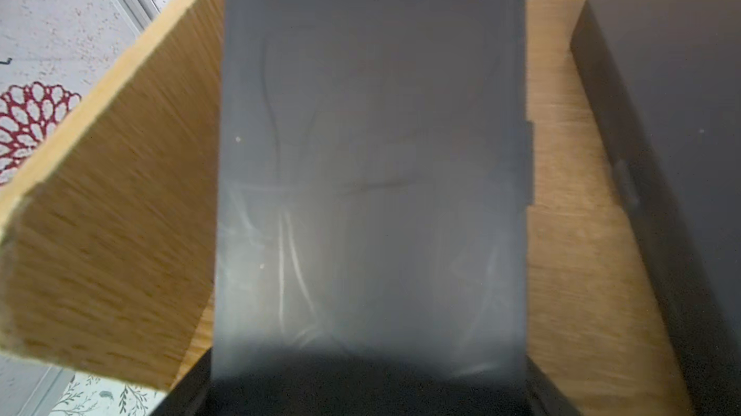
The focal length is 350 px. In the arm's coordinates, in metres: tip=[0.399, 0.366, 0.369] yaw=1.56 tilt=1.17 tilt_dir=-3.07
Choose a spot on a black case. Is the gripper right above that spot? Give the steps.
Black case: pixel (734, 127)
Where the gripper would land: (364, 372)
Error right in the picture ≈ 0.125 m
Error up in the picture ≈ 0.064 m
Picture right, in the arm's axes = (cos(yaw), sin(yaw)) = (cos(1.56), sin(1.56)) = (0.011, 1.000)
Picture up, in the arm's axes = (-sin(yaw), cos(yaw)) = (-1.000, 0.011)
Move = error right * picture right + error up * picture up = 0.125 * (0.011, 1.000) + 0.064 * (-1.000, 0.011) = (-0.063, 0.126) m
Target = tip + move = (0.399, 0.366) + (-0.063, 0.126) = (0.336, 0.492) m
Length of the move = sqrt((-0.063)^2 + 0.126^2) = 0.141 m
Lined up (within 0.02 m)? 0.141 >= 0.02, so no
